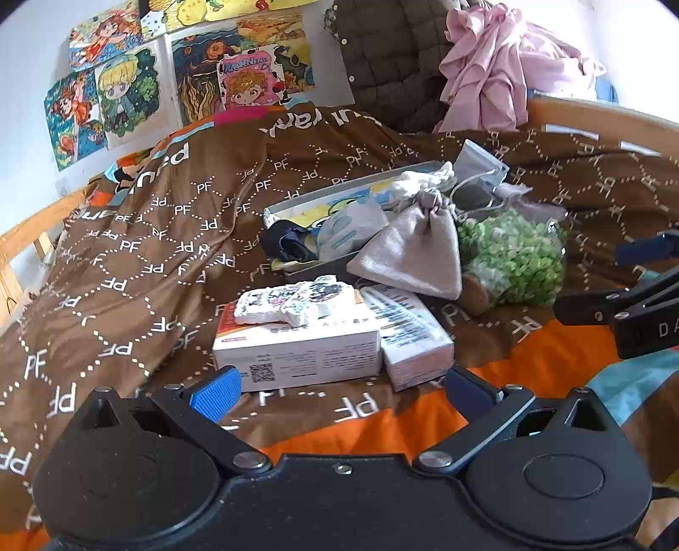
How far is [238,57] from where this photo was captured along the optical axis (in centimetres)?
89.1

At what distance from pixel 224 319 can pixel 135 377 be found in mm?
96

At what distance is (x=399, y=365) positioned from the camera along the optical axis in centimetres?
23.1

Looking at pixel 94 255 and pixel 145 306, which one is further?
pixel 94 255

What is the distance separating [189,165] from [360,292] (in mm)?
553

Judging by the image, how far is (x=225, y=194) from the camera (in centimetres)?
58.0

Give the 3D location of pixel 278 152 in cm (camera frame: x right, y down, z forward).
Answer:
(-14.2, -30.7, 64.1)

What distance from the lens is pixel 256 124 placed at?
69.8 cm

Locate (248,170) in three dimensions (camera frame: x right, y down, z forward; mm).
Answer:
(-200, -259, 618)

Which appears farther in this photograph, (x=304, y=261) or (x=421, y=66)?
(x=421, y=66)

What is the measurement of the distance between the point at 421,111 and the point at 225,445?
0.915 m

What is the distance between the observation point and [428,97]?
72.3 cm

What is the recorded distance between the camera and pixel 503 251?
0.297m

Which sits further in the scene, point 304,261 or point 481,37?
point 481,37

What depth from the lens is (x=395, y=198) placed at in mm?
336

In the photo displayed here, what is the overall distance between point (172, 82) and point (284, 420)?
1.222 meters

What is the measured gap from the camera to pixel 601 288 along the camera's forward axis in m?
0.258

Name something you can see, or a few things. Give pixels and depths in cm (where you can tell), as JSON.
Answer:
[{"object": "grey drawstring pouch", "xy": [416, 250], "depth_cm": 31.8}, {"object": "dark quilted jacket", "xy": [391, 59], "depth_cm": 74.3}, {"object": "face mask", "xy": [484, 165], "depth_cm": 36.1}, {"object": "wooden-railed bed", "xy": [26, 237]}, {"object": "shallow box tray", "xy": [335, 195], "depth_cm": 56.6}, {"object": "dark blue cloth", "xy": [284, 246], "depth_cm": 34.5}]
